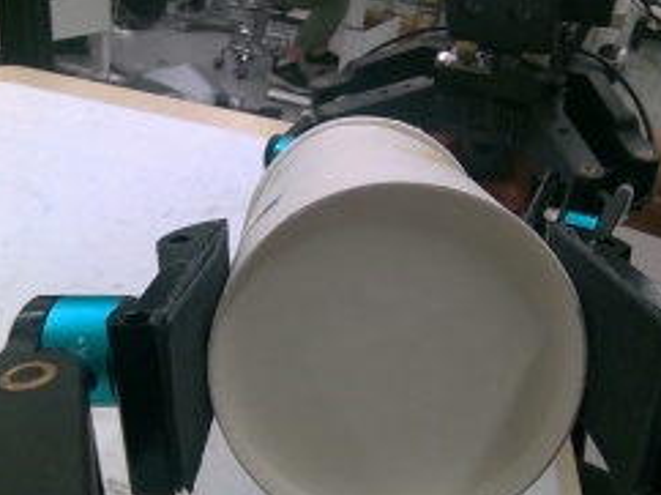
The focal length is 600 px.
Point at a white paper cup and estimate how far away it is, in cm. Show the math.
Position in the image: (400, 348)
Opposite edges: (255, 481), (507, 211)
Size in the image = √((507 − 255)² + (481 − 211)²) = 369 px
Actual size ≈ 5.2 cm
Distance = focal length × actual size ÷ size in the image = 600 × 5.2 ÷ 369 = 8.5 cm
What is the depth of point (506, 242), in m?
0.079
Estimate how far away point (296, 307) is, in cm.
8.1
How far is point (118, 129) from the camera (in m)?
0.509
